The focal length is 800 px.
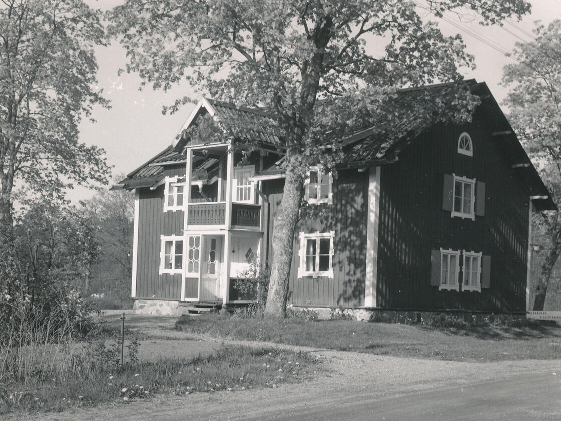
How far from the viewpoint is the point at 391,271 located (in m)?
27.1

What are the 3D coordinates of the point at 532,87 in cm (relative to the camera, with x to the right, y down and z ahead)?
(1138, -553, 3592)

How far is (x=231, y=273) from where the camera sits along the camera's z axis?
1213 inches

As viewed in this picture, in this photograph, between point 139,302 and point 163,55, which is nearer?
point 163,55

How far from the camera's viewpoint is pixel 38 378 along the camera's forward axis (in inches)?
463

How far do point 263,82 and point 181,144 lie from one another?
923cm

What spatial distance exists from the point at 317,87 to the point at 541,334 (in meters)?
12.8

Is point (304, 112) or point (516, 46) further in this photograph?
point (516, 46)

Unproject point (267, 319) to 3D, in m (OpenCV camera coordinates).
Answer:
(-0.36, 3.11, 22.90)

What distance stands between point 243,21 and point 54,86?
10179mm

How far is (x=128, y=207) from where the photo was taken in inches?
2400

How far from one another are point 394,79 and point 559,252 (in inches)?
793

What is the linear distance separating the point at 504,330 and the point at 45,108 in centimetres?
1833

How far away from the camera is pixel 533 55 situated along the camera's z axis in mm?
35236

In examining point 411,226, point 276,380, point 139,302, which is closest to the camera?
point 276,380

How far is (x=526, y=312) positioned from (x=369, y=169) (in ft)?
35.9

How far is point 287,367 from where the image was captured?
14.7 meters

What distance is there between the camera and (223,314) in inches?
1074

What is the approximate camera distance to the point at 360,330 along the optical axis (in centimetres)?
2260

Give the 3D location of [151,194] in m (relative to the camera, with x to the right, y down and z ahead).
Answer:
(-5.41, -0.67, 33.68)

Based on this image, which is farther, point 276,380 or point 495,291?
point 495,291

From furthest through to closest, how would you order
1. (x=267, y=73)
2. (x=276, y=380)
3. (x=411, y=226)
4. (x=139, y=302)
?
1. (x=139, y=302)
2. (x=411, y=226)
3. (x=267, y=73)
4. (x=276, y=380)

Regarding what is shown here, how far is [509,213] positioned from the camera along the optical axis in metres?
32.3
